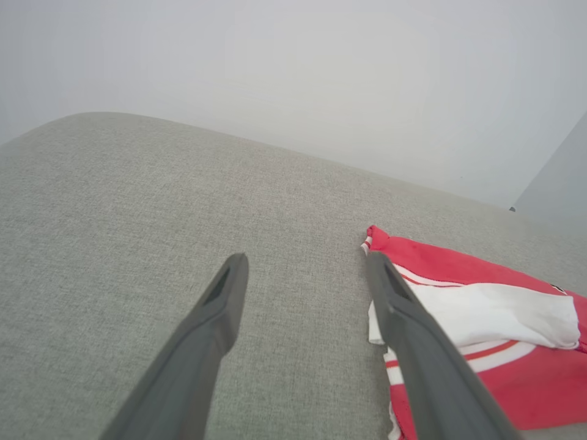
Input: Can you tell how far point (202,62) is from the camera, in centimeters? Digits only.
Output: 60.9
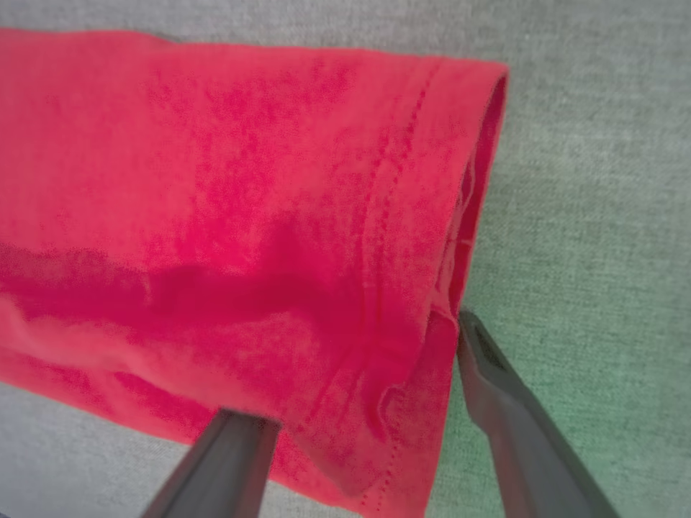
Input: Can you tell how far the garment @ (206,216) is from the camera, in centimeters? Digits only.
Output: 10.4
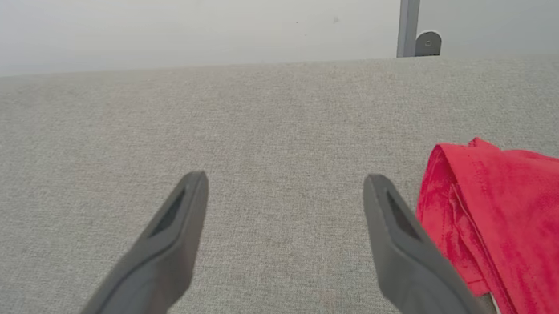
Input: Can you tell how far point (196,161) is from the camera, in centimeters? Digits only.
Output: 33.6
